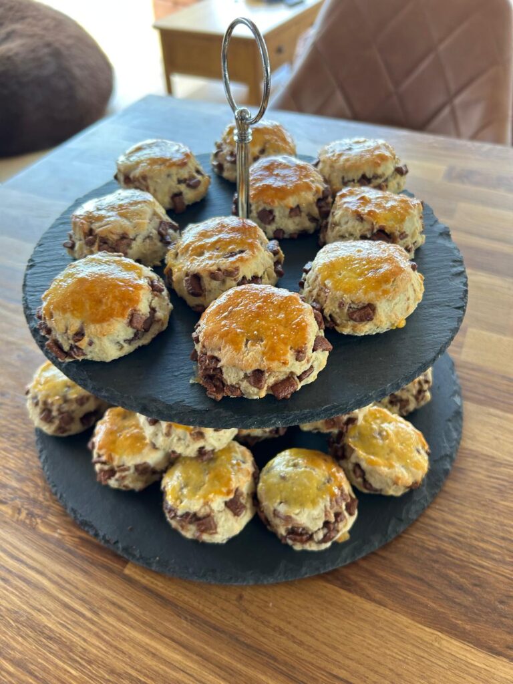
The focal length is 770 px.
How far is it from point x=172, y=544 over to the chrome metal handle at pixel x=244, y=111? (in inches) Number only.
Answer: 10.1
What's the spatial distance between the metal loop handle at pixel x=264, y=71 and the chocolate chip scone at pixel x=258, y=344? (in inches) Number only.
Answer: 5.7
What distance separates the round slate tray at pixel x=314, y=401 from the camera? (in inches) Number only.
Answer: 14.9
What's the distance from my viewpoint to the metal loop handle at pixel x=264, y=71? (in inches) Number only.
Answer: 15.8
Is the chocolate chip scone at pixel x=258, y=344 or is point x=172, y=544 the farther one from the camera?
Answer: point x=172, y=544
depth check: the chrome metal handle at pixel x=244, y=111 vs point x=47, y=531, which is farther
Answer: point x=47, y=531
Need depth of point x=318, y=272 from the camera. (in inches) Number only.
Answer: 16.7
What distance separates point x=436, y=574 from the camera? (in inches) Number only.
Answer: 18.0
